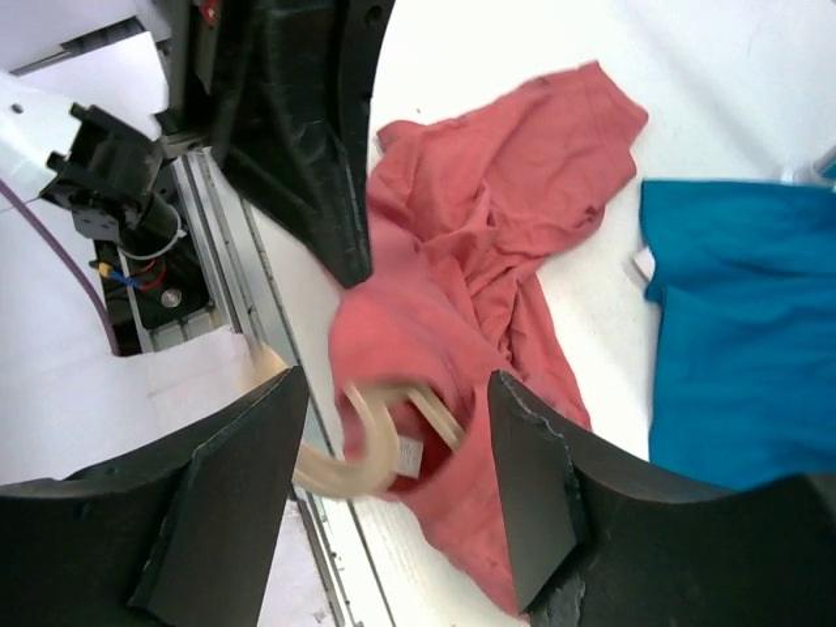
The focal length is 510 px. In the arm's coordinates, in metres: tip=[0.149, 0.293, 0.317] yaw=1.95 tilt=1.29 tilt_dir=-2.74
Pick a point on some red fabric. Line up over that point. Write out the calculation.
Red fabric: pixel (483, 192)
Spot straight below the gripper: (423, 453)
Gap right in the image ≈ 0.049 m
Gap up in the image ≈ 0.256 m
Image right, in the arm's axes = (cos(yaw), sin(yaw)) = (cos(1.95), sin(1.95)) = (-0.370, 0.929)
Image up, in the arm's axes = (-sin(yaw), cos(yaw)) = (-0.929, -0.370)
Move = gap right * image right + gap up * image up = 0.049 * (-0.370, 0.929) + 0.256 * (-0.929, -0.370) = (-0.256, -0.049) m
Goal = tip + move = (0.149, 0.293) + (-0.256, -0.049) = (-0.107, 0.244) m
Length of the move = sqrt((-0.256)^2 + (-0.049)^2) = 0.261 m
Lined up already (within 0.02 m)? 0.261 >= 0.02, so no
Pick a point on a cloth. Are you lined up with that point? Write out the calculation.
Cloth: pixel (745, 286)
Spot straight below the gripper: (423, 453)
Gap right in the image ≈ 0.281 m
Gap up in the image ≈ 0.166 m
Image right, in the arm's axes = (cos(yaw), sin(yaw)) = (cos(1.95), sin(1.95)) = (-0.370, 0.929)
Image up, in the arm's axes = (-sin(yaw), cos(yaw)) = (-0.929, -0.370)
Move = gap right * image right + gap up * image up = 0.281 * (-0.370, 0.929) + 0.166 * (-0.929, -0.370) = (-0.258, 0.200) m
Goal = tip + move = (0.149, 0.293) + (-0.258, 0.200) = (-0.109, 0.493) m
Length of the move = sqrt((-0.258)^2 + 0.200^2) = 0.326 m
Lined up (within 0.02 m)? 0.326 >= 0.02, so no
